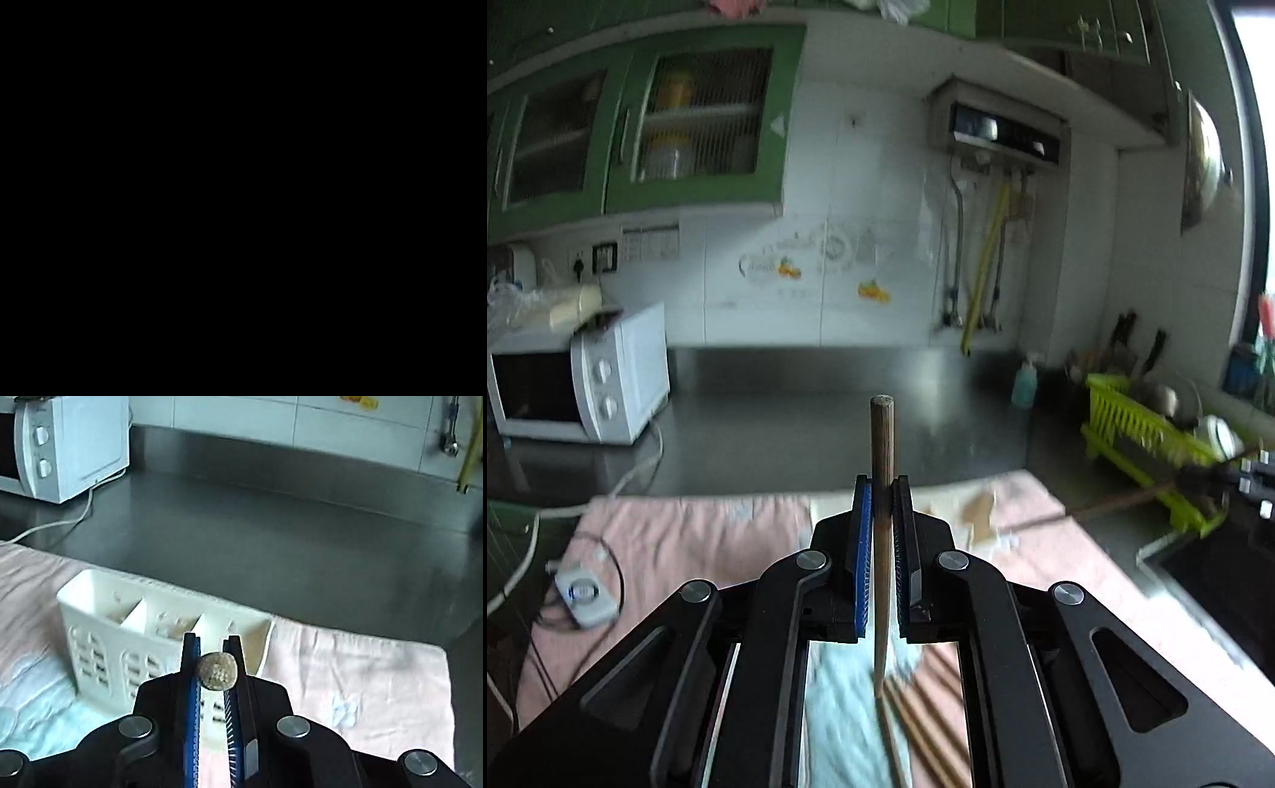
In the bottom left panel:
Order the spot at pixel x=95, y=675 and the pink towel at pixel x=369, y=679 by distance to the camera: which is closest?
the spot at pixel x=95, y=675
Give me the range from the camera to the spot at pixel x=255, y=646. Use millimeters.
373 mm
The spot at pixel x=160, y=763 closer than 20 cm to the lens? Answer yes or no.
yes
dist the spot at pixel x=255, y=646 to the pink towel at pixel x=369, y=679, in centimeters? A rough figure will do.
21 cm
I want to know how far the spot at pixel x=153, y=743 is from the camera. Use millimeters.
74 mm
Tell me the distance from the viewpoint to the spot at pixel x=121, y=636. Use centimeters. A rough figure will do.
34 cm
